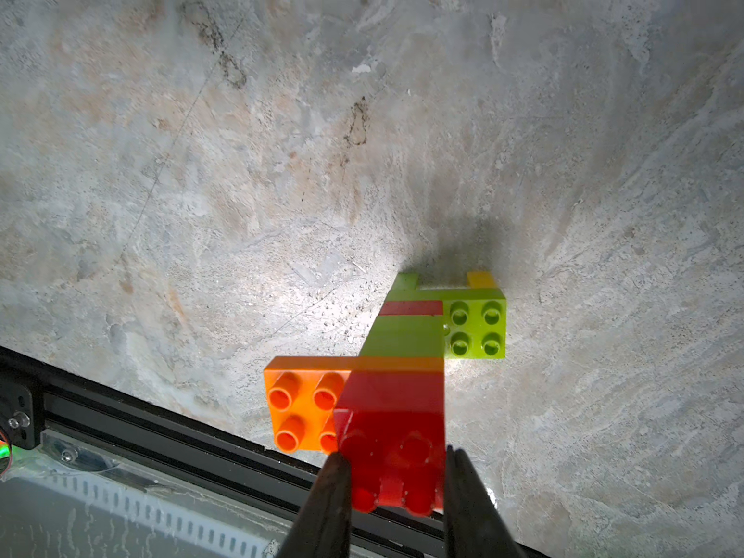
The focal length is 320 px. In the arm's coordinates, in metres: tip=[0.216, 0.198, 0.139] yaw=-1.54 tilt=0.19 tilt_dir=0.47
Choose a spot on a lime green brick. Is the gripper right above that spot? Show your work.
Lime green brick: at (403, 336)
Going straight down, the gripper lands at: (393, 468)
Error right in the image ≈ 0.000 m
Error up in the image ≈ 0.017 m
Image right, in the arm's axes = (cos(yaw), sin(yaw)) = (cos(-1.54), sin(-1.54)) = (0.031, -1.000)
Image up, in the arm's axes = (-sin(yaw), cos(yaw)) = (1.000, 0.031)
Move = error right · image right + error up · image up = 0.000 · (0.031, -1.000) + 0.017 · (1.000, 0.031) = (0.017, 0.001) m
Target = tip + move = (0.216, 0.198) + (0.017, 0.001) = (0.233, 0.199) m
Distance to move = √(0.017² + 0.001²) = 0.017 m
Lined up (within 0.02 m)? 0.017 < 0.02, so yes
